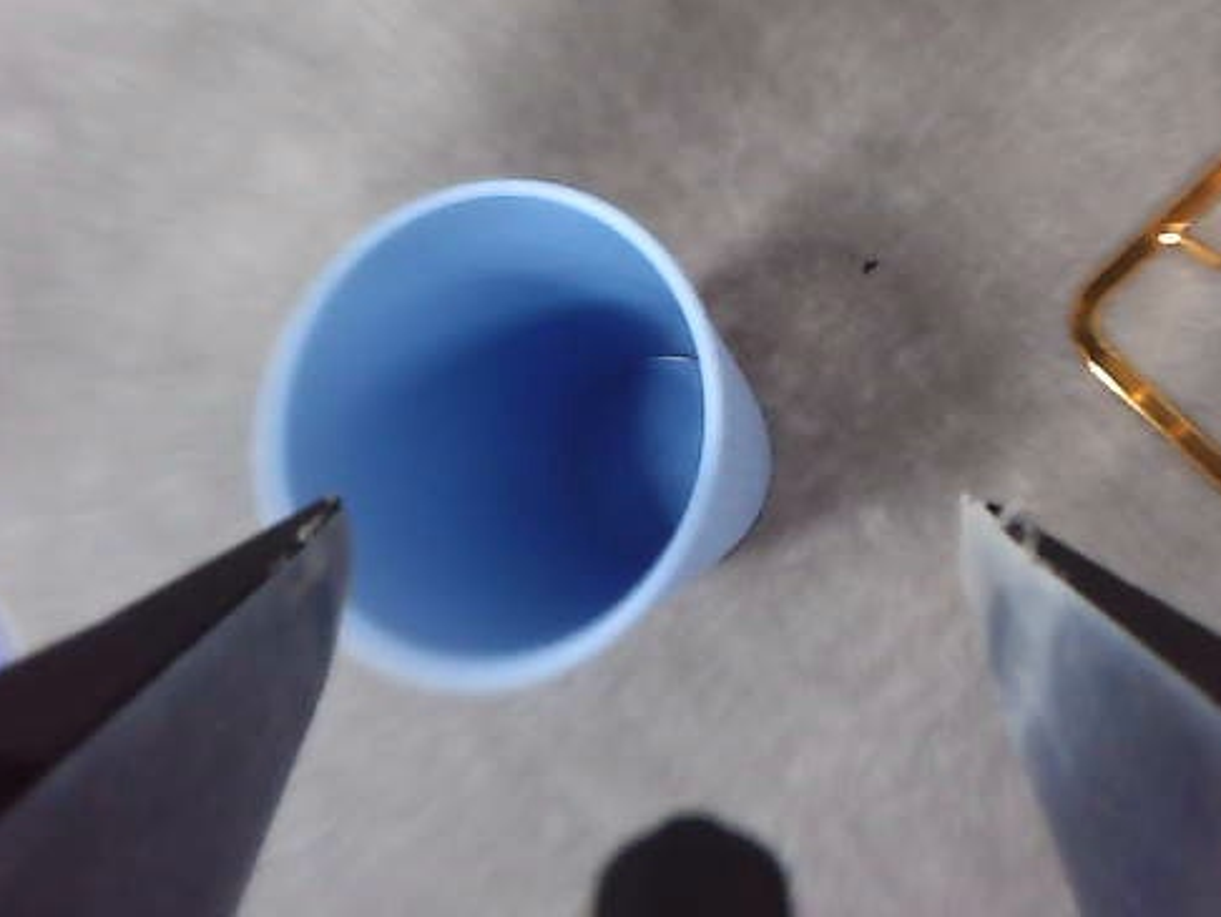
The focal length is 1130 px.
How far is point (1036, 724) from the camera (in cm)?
11.6
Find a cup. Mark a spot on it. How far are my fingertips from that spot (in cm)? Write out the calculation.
Where the fingertips would meet: pixel (677, 528), depth ~ 13.4 cm
Cup: pixel (503, 375), depth ~ 25.9 cm
Ahead = object depth - fingertip depth = 25.9 - 13.4 = 12.5 cm
Right of the fingertips ~ -4.0 cm
Down from the fingertips ~ -1.1 cm
Straight-line distance = sqrt(ahead**2 + right**2 + down**2) = sqrt(12.5**2 + (-4.0)**2 + (-1.1)**2) = 13.2 cm
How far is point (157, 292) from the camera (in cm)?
33.5
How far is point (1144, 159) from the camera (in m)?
0.268
